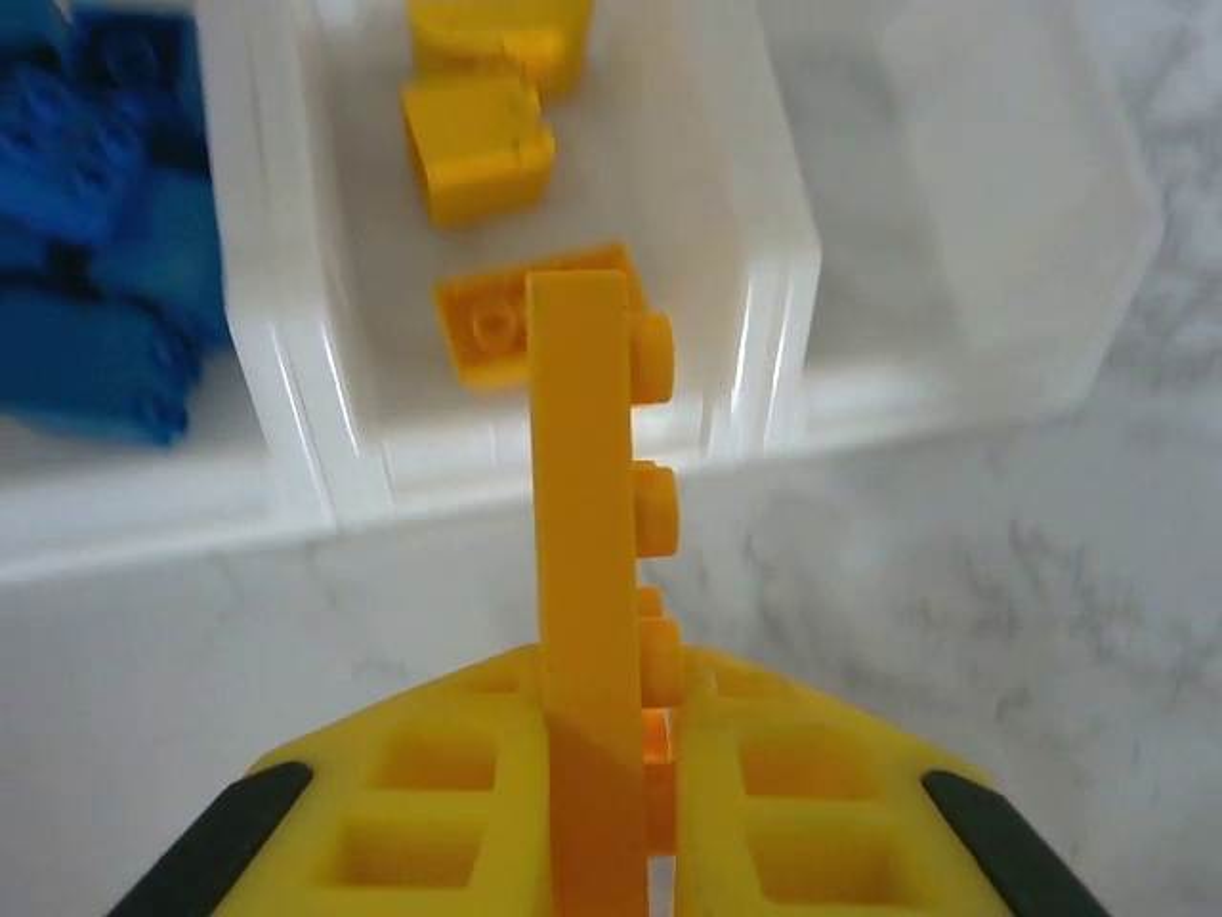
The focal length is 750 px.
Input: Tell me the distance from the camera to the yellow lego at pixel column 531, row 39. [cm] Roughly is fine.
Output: 24 centimeters
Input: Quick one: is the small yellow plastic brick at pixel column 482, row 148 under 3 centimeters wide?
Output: Nope
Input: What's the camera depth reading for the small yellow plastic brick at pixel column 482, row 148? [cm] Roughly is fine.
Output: 23 centimeters
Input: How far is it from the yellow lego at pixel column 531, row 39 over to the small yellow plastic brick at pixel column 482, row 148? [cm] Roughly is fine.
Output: 5 centimeters
